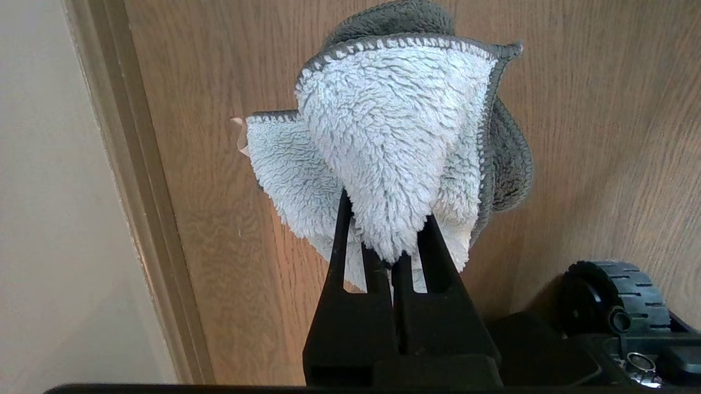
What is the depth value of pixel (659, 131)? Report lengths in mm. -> 448 millimeters
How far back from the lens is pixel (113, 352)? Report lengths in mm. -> 434 millimeters
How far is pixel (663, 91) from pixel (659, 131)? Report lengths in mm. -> 51 millimeters
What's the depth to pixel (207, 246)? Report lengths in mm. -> 540 millimeters
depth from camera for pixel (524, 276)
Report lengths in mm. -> 543 millimeters
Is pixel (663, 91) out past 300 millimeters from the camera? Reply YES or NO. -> YES
